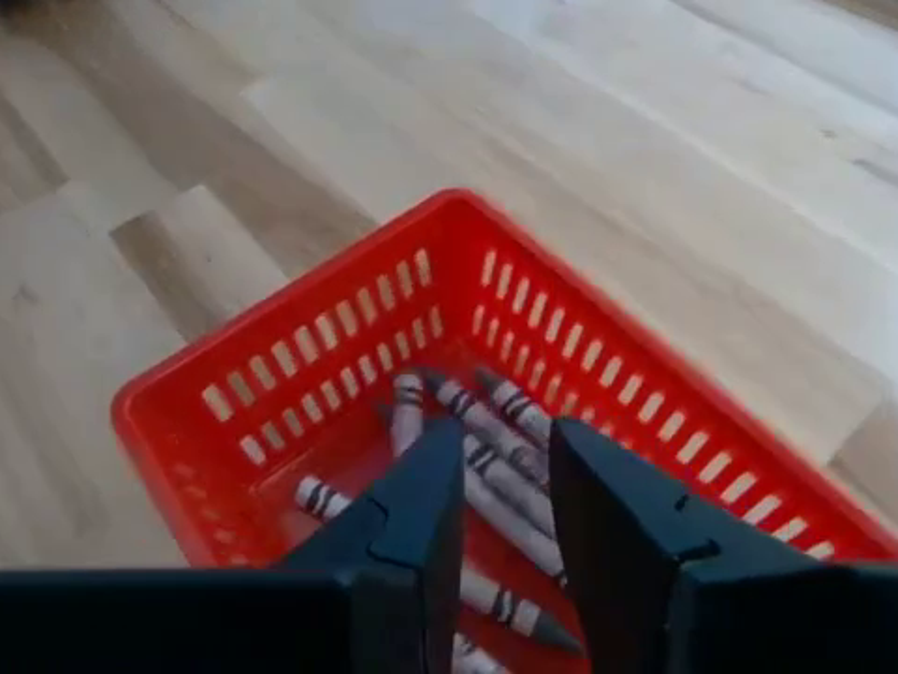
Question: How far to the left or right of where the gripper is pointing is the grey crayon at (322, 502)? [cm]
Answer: 5.0 left

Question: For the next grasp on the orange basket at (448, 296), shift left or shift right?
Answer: left

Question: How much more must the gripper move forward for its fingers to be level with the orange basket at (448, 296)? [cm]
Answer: 9.4

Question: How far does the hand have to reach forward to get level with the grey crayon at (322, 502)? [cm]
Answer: 5.4

